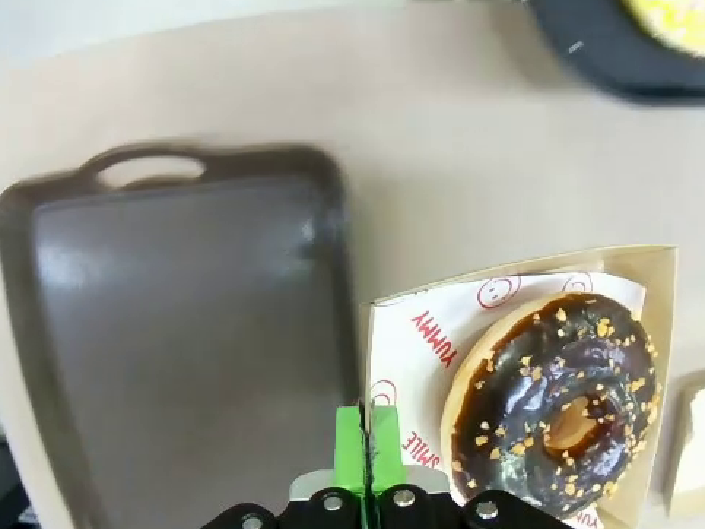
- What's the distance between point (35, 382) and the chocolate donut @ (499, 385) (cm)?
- 39.9 cm
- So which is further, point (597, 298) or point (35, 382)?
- point (35, 382)
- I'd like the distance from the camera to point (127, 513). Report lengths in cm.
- 42.4 cm
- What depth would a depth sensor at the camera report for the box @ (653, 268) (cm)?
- 17.1 cm
